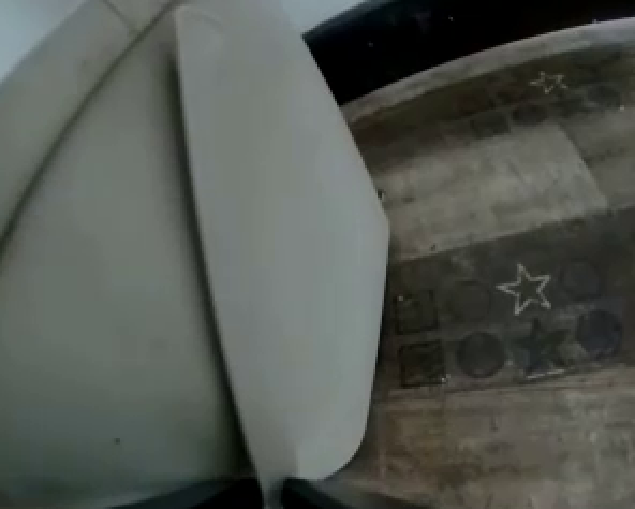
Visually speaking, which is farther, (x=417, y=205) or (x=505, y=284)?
(x=417, y=205)

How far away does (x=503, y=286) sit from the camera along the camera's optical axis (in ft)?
0.672

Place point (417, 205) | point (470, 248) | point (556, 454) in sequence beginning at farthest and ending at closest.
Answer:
1. point (417, 205)
2. point (470, 248)
3. point (556, 454)

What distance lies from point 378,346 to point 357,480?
9.3 cm

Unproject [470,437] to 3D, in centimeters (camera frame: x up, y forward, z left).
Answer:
(-10.4, 16.6, -9.5)

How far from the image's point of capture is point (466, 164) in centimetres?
26.8

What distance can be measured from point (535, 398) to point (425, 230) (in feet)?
0.466

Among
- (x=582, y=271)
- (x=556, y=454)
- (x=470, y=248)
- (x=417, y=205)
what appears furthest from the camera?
(x=417, y=205)

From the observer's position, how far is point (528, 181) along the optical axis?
9.21 inches

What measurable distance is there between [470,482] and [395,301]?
130 mm

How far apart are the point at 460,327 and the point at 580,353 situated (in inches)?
2.99

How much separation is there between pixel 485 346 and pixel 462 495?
9.2cm

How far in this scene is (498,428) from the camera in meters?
0.162

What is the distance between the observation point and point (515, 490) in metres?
0.138

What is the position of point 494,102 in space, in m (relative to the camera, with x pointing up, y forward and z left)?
(0.147, 0.289, -0.165)

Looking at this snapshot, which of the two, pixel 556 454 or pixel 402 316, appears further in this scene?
pixel 402 316

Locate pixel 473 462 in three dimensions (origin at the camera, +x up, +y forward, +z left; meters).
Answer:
(-0.116, 0.157, -0.095)

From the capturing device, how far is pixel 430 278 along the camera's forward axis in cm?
23.3

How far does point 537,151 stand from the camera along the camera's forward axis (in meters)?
0.243

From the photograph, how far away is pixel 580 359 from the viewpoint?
160 mm

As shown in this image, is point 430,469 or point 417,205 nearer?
point 430,469

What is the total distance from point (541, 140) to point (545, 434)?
8.75 inches

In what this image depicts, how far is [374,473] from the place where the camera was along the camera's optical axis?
17.7 cm
